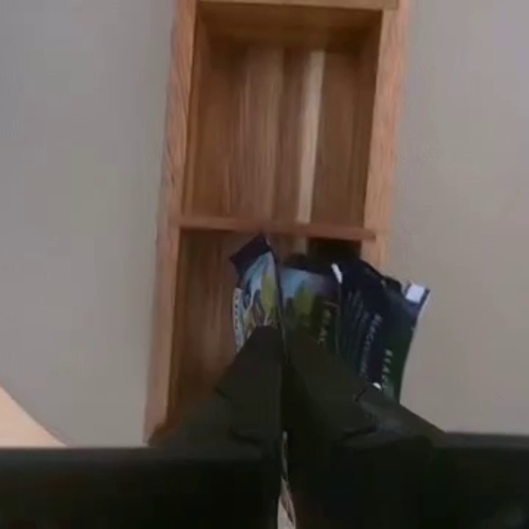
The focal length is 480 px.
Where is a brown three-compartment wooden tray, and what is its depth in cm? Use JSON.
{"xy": [285, 74], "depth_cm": 19.9}
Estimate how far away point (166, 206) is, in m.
0.167
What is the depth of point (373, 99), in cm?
16.0
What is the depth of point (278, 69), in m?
0.199
